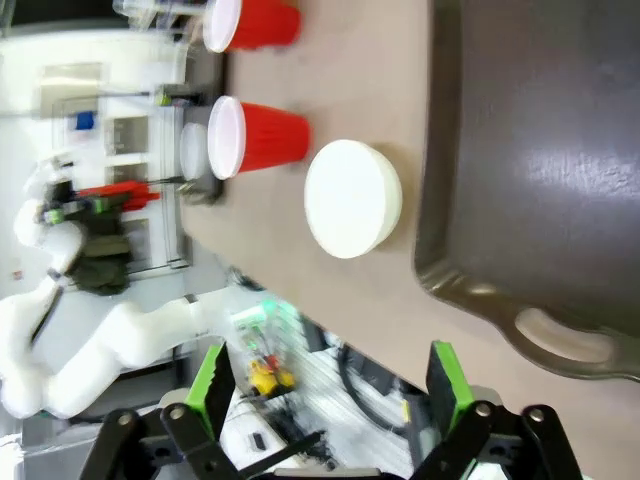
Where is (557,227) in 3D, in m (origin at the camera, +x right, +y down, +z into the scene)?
(0.171, -0.014, 0.224)

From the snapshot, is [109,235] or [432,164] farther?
[109,235]

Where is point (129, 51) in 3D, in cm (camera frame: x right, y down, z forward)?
(-200.0, -204.7, 303.8)

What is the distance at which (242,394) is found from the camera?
3.557 feet

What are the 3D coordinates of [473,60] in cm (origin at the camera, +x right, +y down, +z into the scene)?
(12.5, -15.3, 25.2)

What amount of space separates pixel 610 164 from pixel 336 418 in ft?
2.390

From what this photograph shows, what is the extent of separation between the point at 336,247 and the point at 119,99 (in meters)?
3.802

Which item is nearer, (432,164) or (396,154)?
(432,164)

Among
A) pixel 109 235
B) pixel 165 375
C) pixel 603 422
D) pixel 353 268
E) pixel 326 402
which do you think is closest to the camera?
pixel 603 422

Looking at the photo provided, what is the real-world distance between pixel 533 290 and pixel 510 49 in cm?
18.8

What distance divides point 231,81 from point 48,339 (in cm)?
420.4

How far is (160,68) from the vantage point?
328.2 cm

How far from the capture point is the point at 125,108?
3.206 m

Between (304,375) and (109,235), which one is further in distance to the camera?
(109,235)

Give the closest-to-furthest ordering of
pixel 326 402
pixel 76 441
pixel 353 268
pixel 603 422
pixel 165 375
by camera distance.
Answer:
pixel 603 422 < pixel 353 268 < pixel 326 402 < pixel 76 441 < pixel 165 375

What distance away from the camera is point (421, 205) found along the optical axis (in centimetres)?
29.5

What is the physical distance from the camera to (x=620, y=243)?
186 mm

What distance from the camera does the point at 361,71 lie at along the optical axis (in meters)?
0.362

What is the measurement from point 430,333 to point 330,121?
0.265m

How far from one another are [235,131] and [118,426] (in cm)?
37.0

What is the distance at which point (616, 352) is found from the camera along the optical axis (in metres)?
0.186

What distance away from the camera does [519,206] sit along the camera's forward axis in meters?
0.247

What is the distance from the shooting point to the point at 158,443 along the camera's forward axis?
90 mm
